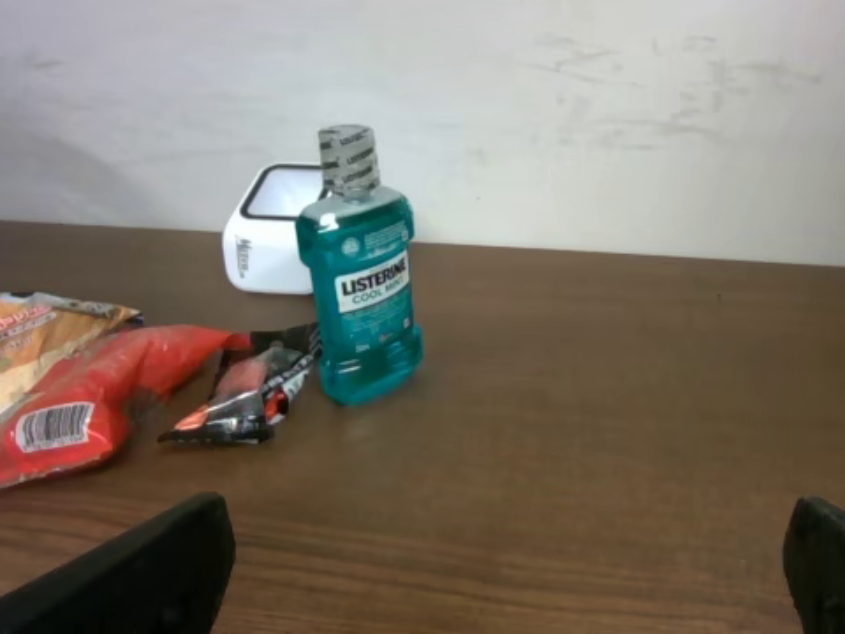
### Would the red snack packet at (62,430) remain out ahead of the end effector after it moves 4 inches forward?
yes

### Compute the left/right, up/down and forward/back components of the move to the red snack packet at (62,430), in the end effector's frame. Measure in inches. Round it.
left: 9, down: 4 and forward: 7

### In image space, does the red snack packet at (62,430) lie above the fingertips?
yes

